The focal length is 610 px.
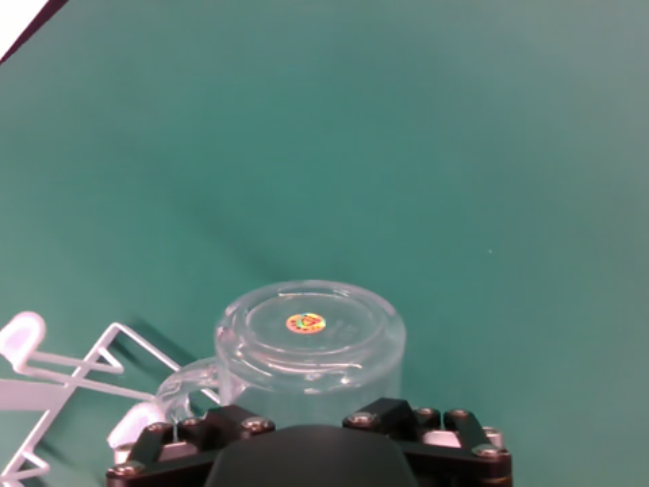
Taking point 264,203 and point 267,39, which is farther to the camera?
point 267,39

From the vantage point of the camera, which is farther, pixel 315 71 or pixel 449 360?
pixel 315 71

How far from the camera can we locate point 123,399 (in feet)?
1.440

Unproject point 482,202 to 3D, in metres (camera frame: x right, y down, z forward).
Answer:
(0.114, -0.030, 0.446)

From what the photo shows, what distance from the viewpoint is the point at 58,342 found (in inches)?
17.97

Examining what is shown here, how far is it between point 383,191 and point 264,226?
9.3 centimetres

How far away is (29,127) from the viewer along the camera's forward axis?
507mm

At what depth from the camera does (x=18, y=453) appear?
42.3cm

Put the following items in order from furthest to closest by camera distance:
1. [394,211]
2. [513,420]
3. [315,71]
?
1. [315,71]
2. [394,211]
3. [513,420]

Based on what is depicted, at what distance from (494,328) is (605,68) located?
214mm

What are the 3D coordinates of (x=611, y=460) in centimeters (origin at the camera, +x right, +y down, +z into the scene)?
(18.3, 13.8, 39.1)

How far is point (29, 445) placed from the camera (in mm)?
427

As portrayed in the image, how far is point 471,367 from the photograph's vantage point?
1.367 ft

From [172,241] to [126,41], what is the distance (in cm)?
18.5

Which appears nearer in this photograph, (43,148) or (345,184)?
(345,184)

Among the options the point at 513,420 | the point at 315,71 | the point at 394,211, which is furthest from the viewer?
the point at 315,71

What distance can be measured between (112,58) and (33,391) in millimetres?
279

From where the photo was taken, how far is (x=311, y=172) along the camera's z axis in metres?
0.468

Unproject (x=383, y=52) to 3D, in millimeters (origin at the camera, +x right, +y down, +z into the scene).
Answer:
(46, -151, 487)

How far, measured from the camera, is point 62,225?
1.578 ft

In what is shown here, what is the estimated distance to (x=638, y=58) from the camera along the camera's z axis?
46.1cm

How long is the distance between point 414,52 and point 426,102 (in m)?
0.044

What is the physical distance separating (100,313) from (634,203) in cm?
39.5
